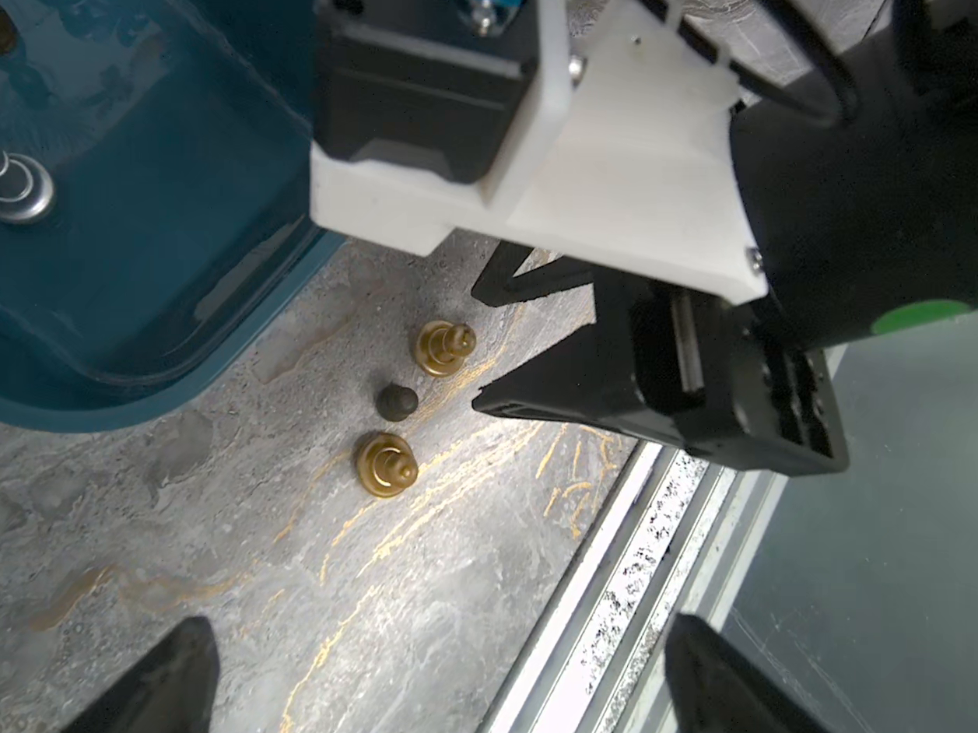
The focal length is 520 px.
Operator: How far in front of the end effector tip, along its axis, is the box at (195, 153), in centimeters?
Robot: 17 centimeters
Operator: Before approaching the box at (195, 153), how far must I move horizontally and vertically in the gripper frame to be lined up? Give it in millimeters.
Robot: 105 millimeters left, then 59 millimeters up
